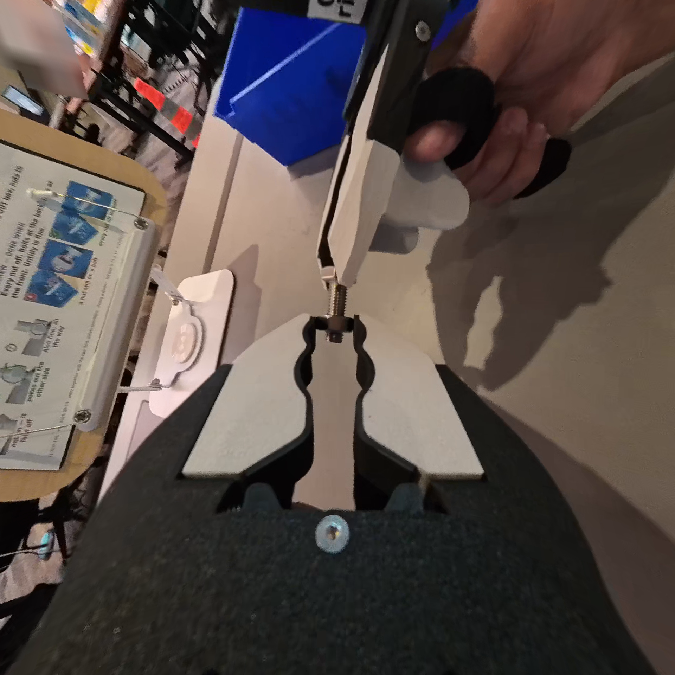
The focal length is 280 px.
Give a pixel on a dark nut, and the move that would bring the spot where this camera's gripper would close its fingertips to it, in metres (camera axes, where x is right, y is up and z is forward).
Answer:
[334, 323], offset (0.000, -0.003, -0.012)

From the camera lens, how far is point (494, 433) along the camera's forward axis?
0.234 ft

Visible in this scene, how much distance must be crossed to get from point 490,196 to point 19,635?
300.6 centimetres

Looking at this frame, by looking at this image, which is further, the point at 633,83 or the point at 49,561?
the point at 49,561

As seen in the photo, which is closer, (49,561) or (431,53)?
(431,53)

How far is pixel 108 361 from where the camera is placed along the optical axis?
0.262 m

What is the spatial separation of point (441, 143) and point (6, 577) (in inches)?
199.77

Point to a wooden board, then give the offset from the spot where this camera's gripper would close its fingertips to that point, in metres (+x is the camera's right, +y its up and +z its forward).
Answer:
(156, 184), offset (-0.199, 0.159, 0.169)

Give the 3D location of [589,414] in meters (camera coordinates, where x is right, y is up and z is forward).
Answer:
(0.144, -0.044, 0.162)

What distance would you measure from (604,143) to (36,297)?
18.36 inches

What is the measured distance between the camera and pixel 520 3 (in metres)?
0.107

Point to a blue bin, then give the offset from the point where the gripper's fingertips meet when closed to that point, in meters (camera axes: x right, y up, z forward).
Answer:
(292, 91), offset (-0.043, 0.230, 0.133)

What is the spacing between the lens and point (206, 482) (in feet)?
0.200

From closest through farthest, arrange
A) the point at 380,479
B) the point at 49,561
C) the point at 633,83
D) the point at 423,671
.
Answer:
the point at 423,671 < the point at 380,479 < the point at 633,83 < the point at 49,561

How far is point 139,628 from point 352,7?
0.793ft

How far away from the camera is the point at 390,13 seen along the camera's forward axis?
11.3 centimetres

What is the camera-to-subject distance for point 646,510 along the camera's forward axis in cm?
14.2

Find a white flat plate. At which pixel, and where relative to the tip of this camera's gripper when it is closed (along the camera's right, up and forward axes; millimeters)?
(197, 328), offset (-207, 3, 277)

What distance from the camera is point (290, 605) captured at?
0.041 metres

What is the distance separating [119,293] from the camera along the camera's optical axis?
0.270 m

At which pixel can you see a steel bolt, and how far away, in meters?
(338,300), 0.132 meters

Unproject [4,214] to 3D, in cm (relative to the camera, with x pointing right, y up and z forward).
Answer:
(-30.1, 11.1, 25.6)
